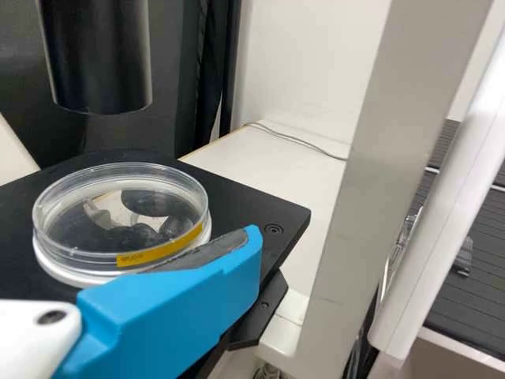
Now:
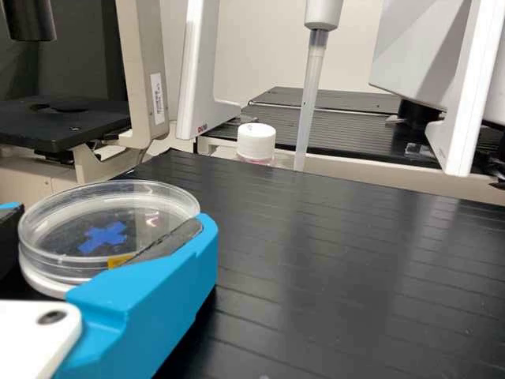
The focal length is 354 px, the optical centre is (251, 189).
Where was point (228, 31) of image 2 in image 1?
[337, 20]
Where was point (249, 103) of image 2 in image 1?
hidden
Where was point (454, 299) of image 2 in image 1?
out of view
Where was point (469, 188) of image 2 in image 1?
out of view
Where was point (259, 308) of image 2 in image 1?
out of view
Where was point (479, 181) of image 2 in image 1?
out of view
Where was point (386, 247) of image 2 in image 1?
out of view
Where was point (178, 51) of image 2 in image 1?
[267, 38]
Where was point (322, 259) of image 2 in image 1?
out of view
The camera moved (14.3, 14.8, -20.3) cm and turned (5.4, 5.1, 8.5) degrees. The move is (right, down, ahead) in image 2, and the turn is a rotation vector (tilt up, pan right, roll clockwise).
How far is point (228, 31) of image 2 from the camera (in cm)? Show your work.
Match in image 1: (337, 20)
Lens distortion: small
Without the rotation = (337, 20) rotated by (-5.4, -5.1, -8.5) degrees = (280, 53)
Shift in x = 280 − 228 = 52 px
Pixels from centre = 280 − 251 = 29 px
Depth = (focal length × move right − pixels from centre × move ahead) / shift = (354 × 14.3 − 29 × (-20.3)) / 52 = (5062.2 − (-588.7)) / 52 = 5650.9 / 52 = 108.7 cm
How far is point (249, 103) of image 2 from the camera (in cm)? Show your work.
Match in image 1: hidden, so can't triangulate
Depth by eye ≈ 65.1 cm
